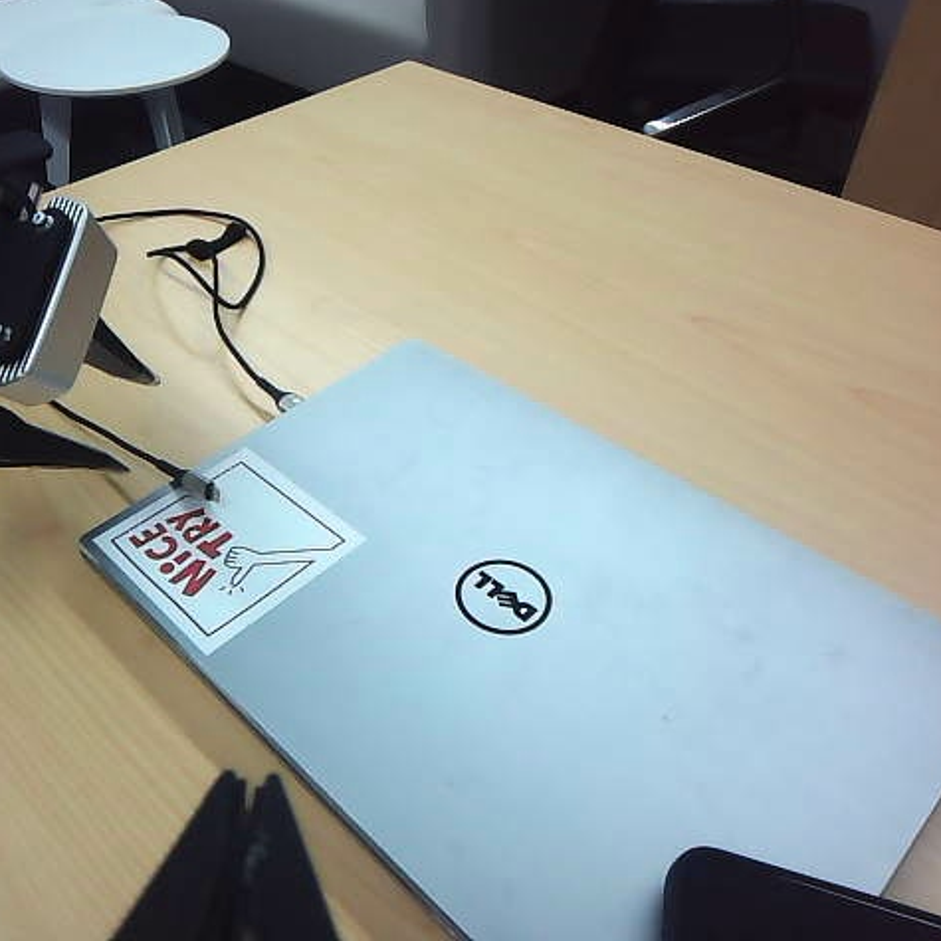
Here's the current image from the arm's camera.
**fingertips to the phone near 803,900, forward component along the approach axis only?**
11 cm

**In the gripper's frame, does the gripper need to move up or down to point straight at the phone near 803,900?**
Down

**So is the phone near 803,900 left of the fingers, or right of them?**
Right

